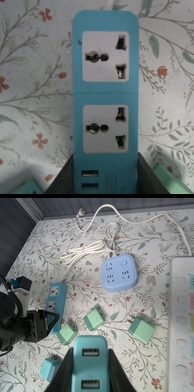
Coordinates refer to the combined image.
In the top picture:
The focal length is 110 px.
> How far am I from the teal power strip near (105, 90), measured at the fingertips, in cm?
around 5.7 centimetres
